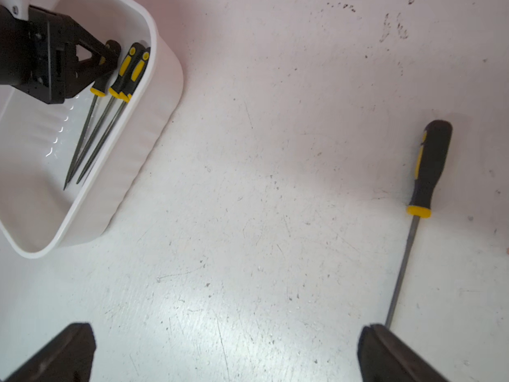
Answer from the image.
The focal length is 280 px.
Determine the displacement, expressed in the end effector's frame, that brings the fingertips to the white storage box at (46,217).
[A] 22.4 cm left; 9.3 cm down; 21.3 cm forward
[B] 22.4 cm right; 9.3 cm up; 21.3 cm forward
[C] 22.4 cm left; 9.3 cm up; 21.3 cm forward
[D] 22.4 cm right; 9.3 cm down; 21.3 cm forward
[A]
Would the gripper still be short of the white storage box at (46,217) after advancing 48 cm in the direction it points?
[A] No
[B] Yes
[A]
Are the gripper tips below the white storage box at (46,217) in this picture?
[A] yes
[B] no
[A]
